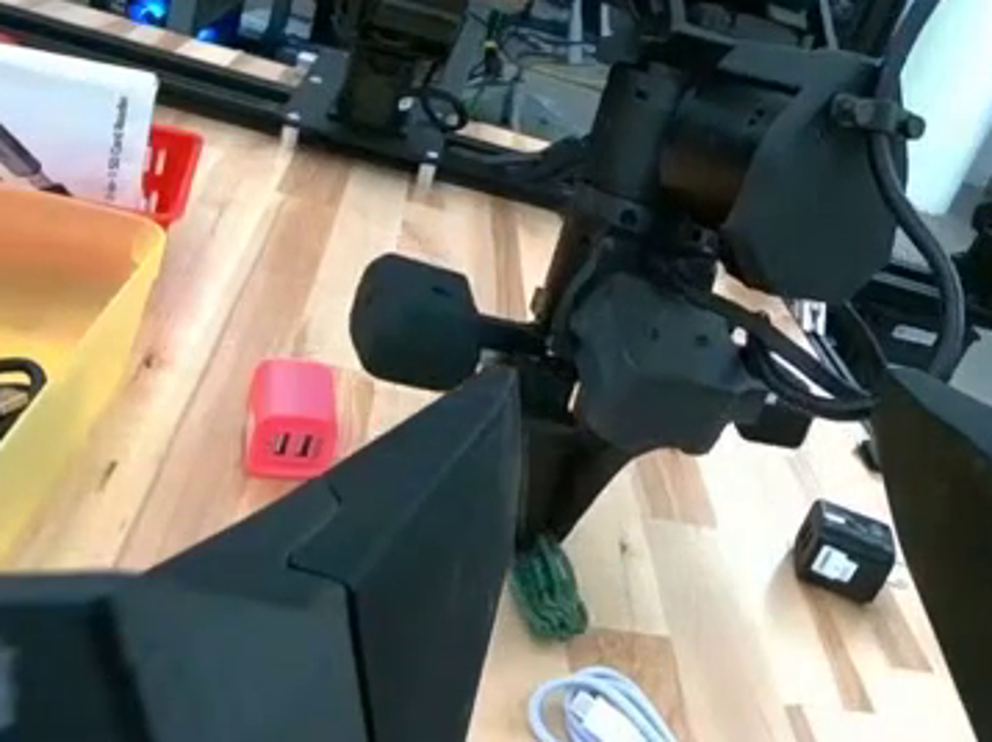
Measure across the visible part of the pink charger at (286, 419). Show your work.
Physical size ≈ 3.5 cm
Edges: (248, 419), (336, 419)
Apparent size = 336 − 248 = 88 px
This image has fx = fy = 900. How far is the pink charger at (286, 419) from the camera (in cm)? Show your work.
Distance = focal length × physical size ÷ apparent size = 900 × 3.5 ÷ 88 = 35.8 cm
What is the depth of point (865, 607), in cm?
43.6
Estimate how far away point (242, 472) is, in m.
0.372
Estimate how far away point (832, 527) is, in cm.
42.9
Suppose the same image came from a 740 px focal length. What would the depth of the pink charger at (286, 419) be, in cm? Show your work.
Distance = focal length × physical size ÷ apparent size = 740 × 3.5 ÷ 88 = 29.4 cm
